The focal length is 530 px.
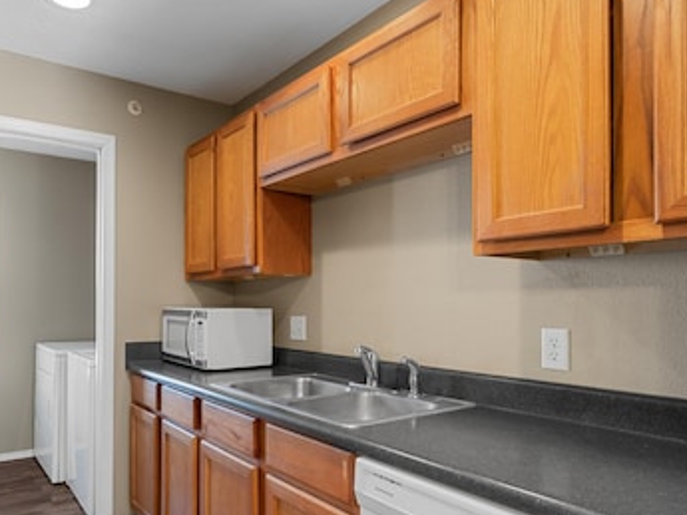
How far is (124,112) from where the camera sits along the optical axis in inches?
112

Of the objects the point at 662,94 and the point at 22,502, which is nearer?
the point at 662,94

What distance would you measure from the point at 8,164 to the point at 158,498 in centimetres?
294

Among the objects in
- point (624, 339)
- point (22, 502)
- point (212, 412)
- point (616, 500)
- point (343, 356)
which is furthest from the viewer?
point (22, 502)

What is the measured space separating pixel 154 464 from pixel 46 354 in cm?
164

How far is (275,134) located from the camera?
91.0 inches

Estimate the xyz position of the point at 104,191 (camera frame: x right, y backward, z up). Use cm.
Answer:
(-131, -277, 36)

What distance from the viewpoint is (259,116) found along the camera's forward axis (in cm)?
242

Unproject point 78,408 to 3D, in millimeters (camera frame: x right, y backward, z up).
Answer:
(-1619, -2971, -919)

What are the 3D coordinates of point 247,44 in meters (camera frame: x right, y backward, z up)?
(-0.48, -2.57, 1.01)

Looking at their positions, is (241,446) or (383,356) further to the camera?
(383,356)

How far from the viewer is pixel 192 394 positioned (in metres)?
2.11

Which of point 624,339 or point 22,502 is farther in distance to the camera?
point 22,502

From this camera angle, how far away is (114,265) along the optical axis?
2724 millimetres

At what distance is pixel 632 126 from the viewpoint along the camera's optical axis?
128cm

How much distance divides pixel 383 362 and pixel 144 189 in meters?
1.67

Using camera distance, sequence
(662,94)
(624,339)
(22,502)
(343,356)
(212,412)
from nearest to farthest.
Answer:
(662,94), (624,339), (212,412), (343,356), (22,502)

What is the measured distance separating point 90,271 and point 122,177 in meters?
1.75

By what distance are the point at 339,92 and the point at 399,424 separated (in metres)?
1.18

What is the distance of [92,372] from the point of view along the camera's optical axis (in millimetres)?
2817

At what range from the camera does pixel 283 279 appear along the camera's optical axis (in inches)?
111

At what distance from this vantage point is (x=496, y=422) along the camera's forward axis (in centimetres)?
158

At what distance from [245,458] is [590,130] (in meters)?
1.40
